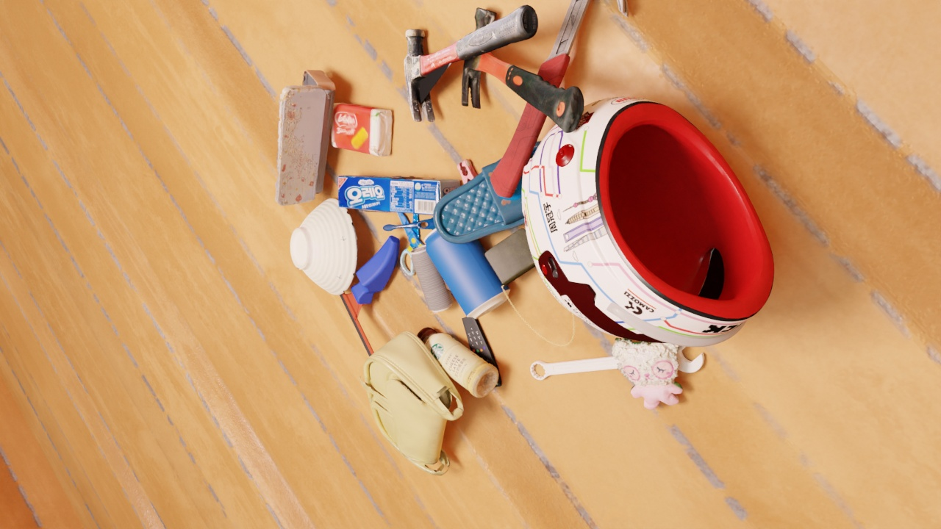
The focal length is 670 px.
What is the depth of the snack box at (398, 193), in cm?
110.4
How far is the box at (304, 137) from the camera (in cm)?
115.7
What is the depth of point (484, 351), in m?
1.103
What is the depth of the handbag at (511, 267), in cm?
99.1
